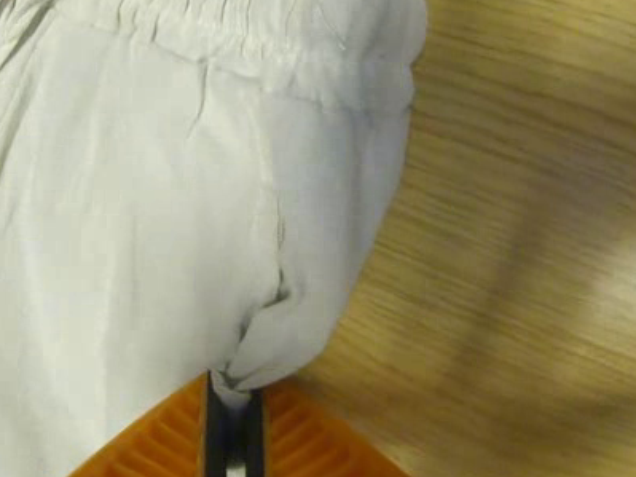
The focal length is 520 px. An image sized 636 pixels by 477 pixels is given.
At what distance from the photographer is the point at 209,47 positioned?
143 millimetres

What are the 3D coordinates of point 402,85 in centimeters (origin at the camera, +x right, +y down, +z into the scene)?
(2.4, -4.5, 12.9)

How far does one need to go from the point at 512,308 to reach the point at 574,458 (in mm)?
57

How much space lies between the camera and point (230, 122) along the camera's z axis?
5.59 inches

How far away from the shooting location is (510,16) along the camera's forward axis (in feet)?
0.381

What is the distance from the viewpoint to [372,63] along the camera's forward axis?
127 mm

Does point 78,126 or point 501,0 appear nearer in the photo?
point 501,0

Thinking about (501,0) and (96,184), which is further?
(96,184)

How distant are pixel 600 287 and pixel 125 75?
6.46 inches

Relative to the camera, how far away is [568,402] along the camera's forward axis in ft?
0.397

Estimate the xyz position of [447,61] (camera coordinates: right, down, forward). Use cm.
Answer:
(3.6, -5.1, 12.5)

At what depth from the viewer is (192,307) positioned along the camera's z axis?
0.151m

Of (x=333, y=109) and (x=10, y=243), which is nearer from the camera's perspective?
(x=333, y=109)

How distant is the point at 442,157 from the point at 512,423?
8.5cm

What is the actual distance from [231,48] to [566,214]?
0.352 ft

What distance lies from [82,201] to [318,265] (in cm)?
9.1

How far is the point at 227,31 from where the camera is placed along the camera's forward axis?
5.47 inches

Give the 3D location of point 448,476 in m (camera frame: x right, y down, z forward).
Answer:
(0.042, 0.082, 0.136)

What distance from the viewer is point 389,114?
130 millimetres

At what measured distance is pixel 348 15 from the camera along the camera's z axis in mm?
125
